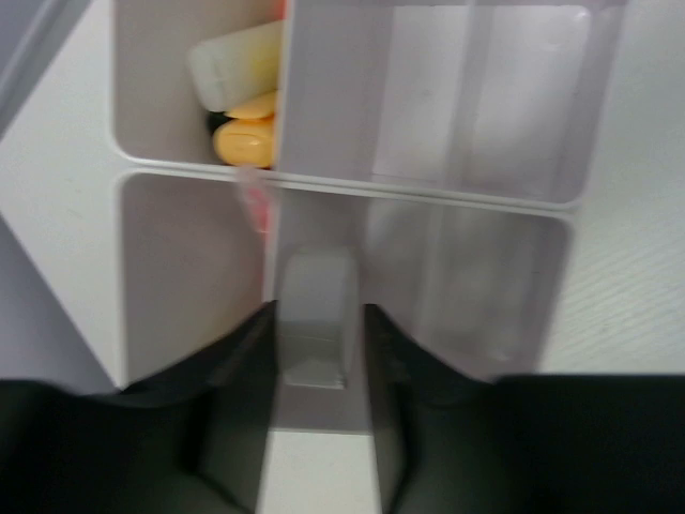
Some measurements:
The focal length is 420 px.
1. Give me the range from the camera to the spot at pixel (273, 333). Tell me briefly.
It's roughly 13.2 cm from the lens.
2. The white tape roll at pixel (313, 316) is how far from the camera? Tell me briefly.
I'd estimate 13.0 cm.
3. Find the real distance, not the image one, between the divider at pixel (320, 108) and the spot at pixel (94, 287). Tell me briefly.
My estimate is 27.9 cm.
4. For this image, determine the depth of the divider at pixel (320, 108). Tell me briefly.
Somewhere near 15.8 cm.
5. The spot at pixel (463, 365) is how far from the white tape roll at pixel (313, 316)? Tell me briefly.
My estimate is 14.8 cm.
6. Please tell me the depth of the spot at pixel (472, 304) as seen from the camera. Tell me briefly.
Approximately 23.7 cm.
